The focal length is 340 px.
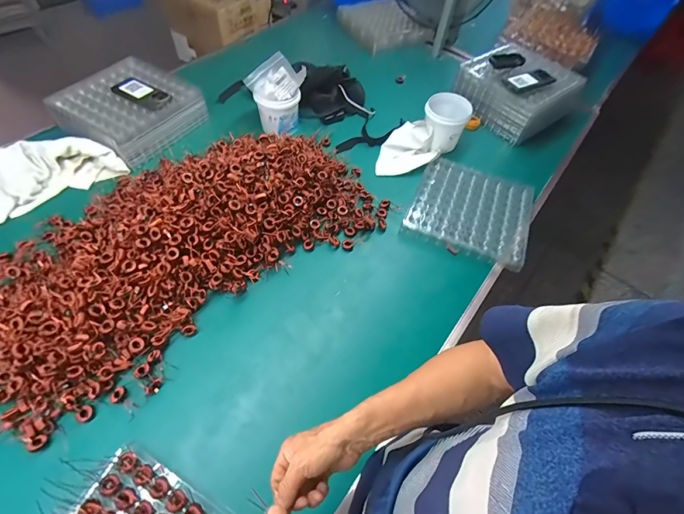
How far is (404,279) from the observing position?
759mm

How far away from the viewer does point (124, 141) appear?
83.7 centimetres

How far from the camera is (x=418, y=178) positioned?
91.1 cm

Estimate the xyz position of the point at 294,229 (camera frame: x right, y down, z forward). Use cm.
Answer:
(-10.7, -6.2, 75.6)

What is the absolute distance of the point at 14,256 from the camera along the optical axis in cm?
71.2

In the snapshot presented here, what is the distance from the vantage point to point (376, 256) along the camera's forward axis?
30.77 inches

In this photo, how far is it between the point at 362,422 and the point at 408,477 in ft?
0.258

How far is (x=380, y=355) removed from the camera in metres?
0.675

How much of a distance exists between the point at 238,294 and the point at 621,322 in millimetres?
612

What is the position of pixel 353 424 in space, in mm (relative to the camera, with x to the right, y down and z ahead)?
(14, 202, 409)

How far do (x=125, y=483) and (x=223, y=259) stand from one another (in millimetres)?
392

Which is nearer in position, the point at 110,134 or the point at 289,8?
the point at 110,134

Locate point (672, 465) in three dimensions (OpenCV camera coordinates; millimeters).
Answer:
(160, 101, 164)

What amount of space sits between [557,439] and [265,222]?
631 millimetres

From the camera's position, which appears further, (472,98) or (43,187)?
(472,98)

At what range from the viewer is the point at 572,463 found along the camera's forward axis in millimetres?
201

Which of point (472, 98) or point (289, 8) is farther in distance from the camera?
point (289, 8)

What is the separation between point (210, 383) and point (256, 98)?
0.716m

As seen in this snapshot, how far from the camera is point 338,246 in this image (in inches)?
30.97

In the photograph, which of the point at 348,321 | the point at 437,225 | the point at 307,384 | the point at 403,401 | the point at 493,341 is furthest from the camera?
the point at 437,225

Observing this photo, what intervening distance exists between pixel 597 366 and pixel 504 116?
0.960 meters

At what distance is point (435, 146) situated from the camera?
95.1 centimetres

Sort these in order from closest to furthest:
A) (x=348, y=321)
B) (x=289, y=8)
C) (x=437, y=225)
(x=348, y=321) → (x=437, y=225) → (x=289, y=8)
